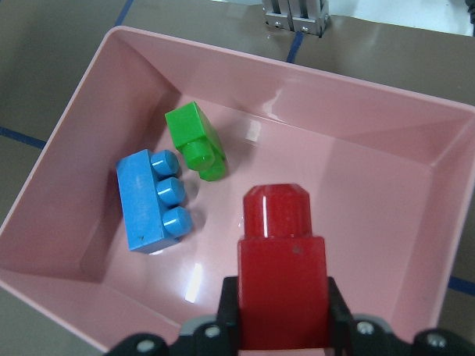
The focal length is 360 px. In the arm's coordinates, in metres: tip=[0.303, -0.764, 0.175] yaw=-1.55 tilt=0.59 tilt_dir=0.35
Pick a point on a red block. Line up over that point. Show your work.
Red block: pixel (282, 264)
Going straight down, the gripper lands at: (310, 319)
Error right in the image ≈ 0.008 m, ignoring height (the point only appears left of the landing spot because of the viewpoint)
Error up in the image ≈ 0.008 m
Image right, in the arm's axes = (cos(yaw), sin(yaw)) = (cos(-1.55), sin(-1.55)) = (0.021, -1.000)
Image up, in the arm's axes = (-sin(yaw), cos(yaw)) = (1.000, 0.021)
Move = error right * image right + error up * image up = 0.008 * (0.021, -1.000) + 0.008 * (1.000, 0.021) = (0.008, -0.008) m
New position = tip + move = (0.303, -0.764) + (0.008, -0.008) = (0.311, -0.772) m
Length of the move = sqrt(0.008^2 + (-0.008)^2) = 0.011 m
Already lined up (within 0.02 m)? 0.011 < 0.02, so yes
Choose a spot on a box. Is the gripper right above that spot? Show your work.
Box: pixel (384, 157)
Going straight down, the gripper lands at: (310, 319)
Error right in the image ≈ 0.082 m
Error up in the image ≈ 0.138 m
Image right, in the arm's axes = (cos(yaw), sin(yaw)) = (cos(-1.55), sin(-1.55)) = (0.021, -1.000)
Image up, in the arm's axes = (-sin(yaw), cos(yaw)) = (1.000, 0.021)
Move = error right * image right + error up * image up = 0.082 * (0.021, -1.000) + 0.138 * (1.000, 0.021) = (0.140, -0.079) m
New position = tip + move = (0.303, -0.764) + (0.140, -0.079) = (0.443, -0.843) m
Length of the move = sqrt(0.140^2 + (-0.079)^2) = 0.161 m
Lined up (within 0.02 m)? 0.161 >= 0.02, so no
